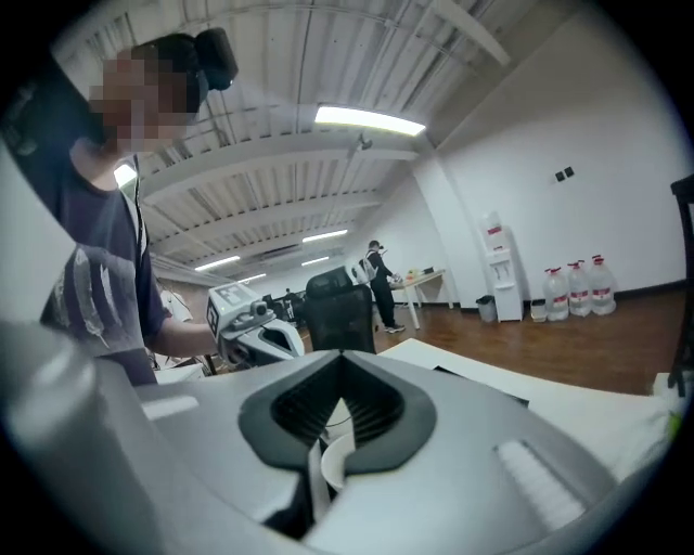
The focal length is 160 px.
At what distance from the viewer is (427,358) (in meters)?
0.435

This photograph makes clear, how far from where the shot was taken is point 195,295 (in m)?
3.685

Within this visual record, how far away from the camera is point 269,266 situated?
4.926 m

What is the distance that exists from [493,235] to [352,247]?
15.136 feet

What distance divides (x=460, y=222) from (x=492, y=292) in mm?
1113

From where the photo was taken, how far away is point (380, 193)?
3.740 m

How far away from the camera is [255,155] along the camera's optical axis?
4.856ft

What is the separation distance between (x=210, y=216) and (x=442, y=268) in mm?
4496

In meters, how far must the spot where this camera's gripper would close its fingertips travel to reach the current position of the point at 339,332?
0.943

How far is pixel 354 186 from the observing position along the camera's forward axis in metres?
3.333

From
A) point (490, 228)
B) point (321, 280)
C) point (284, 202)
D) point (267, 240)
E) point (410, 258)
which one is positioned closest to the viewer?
point (321, 280)

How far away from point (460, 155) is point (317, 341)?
2.929 m

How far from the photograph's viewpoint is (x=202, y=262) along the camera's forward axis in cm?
372.8

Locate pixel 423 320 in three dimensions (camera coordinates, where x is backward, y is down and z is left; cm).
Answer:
(-280.4, 88.2, -144.7)

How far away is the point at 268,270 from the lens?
16.086 ft

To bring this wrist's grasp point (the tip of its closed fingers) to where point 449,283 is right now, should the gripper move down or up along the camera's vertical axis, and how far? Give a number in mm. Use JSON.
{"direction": "down", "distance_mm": 145}

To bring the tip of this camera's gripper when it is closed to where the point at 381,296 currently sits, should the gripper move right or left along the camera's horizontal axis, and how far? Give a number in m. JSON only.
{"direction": "right", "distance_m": 0.599}

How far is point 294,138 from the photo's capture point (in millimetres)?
1622

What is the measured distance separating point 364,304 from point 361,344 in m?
0.246

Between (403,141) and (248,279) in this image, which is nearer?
(403,141)

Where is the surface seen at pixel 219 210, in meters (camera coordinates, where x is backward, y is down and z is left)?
(-2.462, -1.145, 2.317)

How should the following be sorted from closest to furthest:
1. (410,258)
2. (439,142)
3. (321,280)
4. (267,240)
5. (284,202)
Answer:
(321,280)
(439,142)
(284,202)
(410,258)
(267,240)

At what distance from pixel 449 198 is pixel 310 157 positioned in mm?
2034

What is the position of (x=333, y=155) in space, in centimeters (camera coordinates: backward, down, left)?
(-187.3, -154.4, 15.9)

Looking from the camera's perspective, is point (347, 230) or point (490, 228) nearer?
point (490, 228)

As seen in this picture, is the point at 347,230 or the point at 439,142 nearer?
the point at 439,142

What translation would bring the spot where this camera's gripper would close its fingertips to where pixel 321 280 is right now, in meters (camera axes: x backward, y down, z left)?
(-1.012, -0.003, 0.159)
